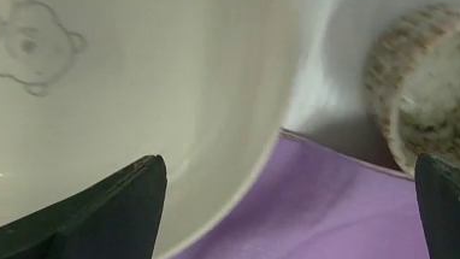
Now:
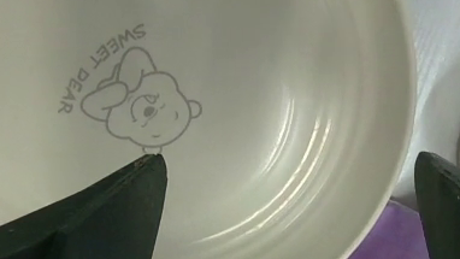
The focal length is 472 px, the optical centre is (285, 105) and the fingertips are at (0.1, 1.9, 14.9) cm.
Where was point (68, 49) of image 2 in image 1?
out of view
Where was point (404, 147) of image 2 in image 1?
[297, 74]
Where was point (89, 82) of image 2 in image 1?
out of view
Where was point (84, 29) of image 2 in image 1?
out of view
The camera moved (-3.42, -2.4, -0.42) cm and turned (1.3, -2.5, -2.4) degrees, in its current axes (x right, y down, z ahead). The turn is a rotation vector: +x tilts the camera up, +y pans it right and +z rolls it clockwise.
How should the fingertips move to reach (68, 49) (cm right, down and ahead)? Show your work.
In image 1: out of view, so can't triangulate
Depth ≈ 16.9 cm
Right of the camera = (x - centre x) · depth / focal length = (68 - 285) · 16.9 / 472 = -7.8 cm
Down from the camera = (y - centre y) · depth / focal length = (49 - 105) · 16.9 / 472 = -2.0 cm
From the fingertips = (right, down, depth) - fingertips = (-7.8, -2.0, 16.9) - (0.1, 1.9, 14.9) = (-7.9, -3.9, 2.0) cm
Between the fingers? no
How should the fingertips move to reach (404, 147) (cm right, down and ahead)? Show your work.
In image 1: (297, 74)
Lens distortion: small
With the camera's turn undone = (297, 74) rotated by (-1.3, 2.5, 2.4) degrees = (319, 86)
Parallax in x = 319 - 404 = -85 px
Pixels from centre = 319 - 285 = 34 px
Depth = (focal length · move right - pixels from centre · move ahead) / parallax = (472 · (-3.42) - 34 · (-0.42)) / (-85) = (-1614.24 - (-14.28)) / (-85) = -1599.96 / (-85) = 18.8 cm
Right of the camera = (x - centre x) · depth / focal length = (404 - 285) · 18.8 / 472 = 4.7 cm
Down from the camera = (y - centre y) · depth / focal length = (147 - 105) · 18.8 / 472 = 1.7 cm
From the fingertips = (right, down, depth) - fingertips = (4.7, 1.7, 18.8) - (0.1, 1.9, 14.9) = (4.6, -0.2, 3.9) cm
Between the fingers? no
